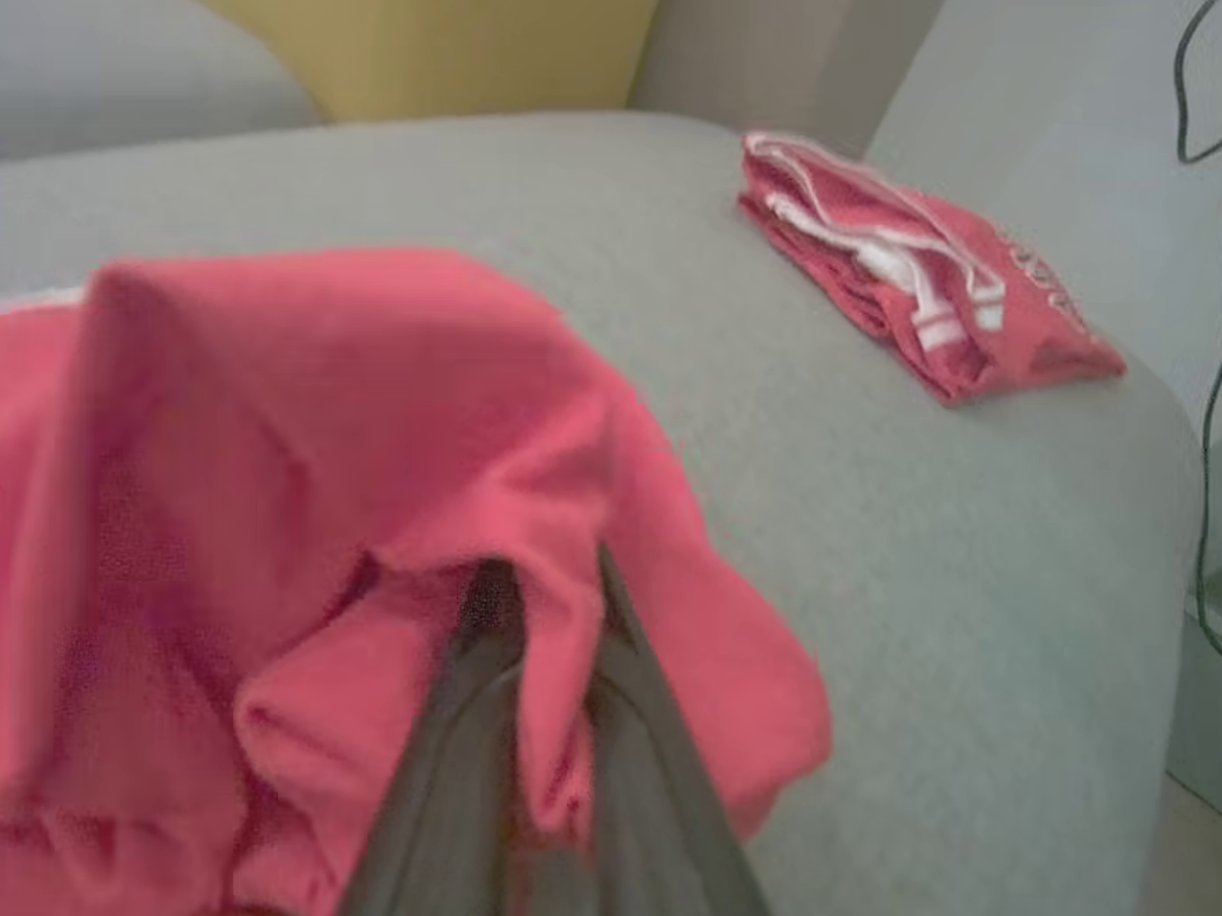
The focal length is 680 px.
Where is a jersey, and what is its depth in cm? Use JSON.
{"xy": [911, 271], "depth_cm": 31.7}
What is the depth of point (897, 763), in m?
0.176
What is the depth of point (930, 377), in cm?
30.5
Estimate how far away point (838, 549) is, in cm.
21.8
